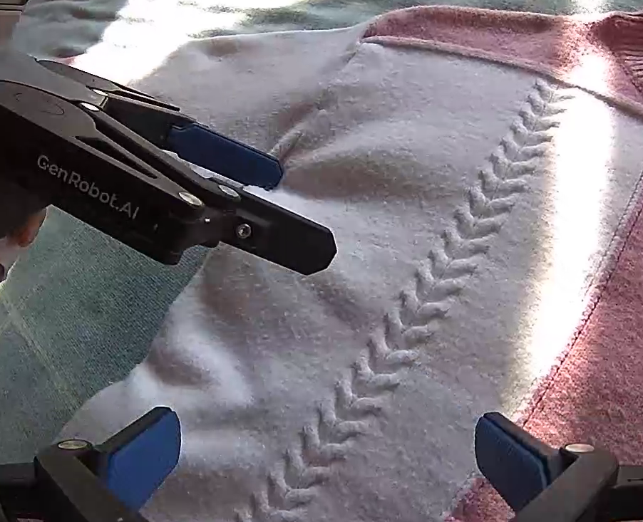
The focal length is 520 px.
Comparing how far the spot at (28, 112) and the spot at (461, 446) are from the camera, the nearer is the spot at (28, 112).
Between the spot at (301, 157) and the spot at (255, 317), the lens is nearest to the spot at (255, 317).
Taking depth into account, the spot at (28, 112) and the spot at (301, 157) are 14.6 cm apart.
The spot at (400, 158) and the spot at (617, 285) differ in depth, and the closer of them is the spot at (617, 285).
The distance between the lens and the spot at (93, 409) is 23.6 cm.
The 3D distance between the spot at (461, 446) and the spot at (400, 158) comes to 13.0 cm.
